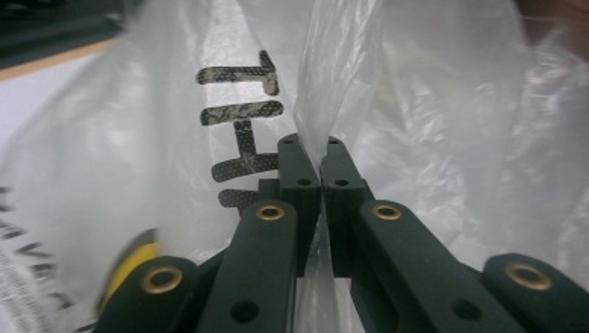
* **point (330, 218) depth (from camera):** 8 centimetres
* **lens-to-point (11, 11) distance:** 166 centimetres
* **range point (338, 149) to point (330, 218):** 3 centimetres
* **camera-to-point (417, 241) distance:** 7 centimetres
* **point (20, 70) depth value:** 34 centimetres
* **closest between point (23, 34) and point (109, 15):** point (23, 34)
* **point (338, 149) camera range:** 11 centimetres
* **Euclidean point (11, 11)–point (417, 241):** 233 centimetres
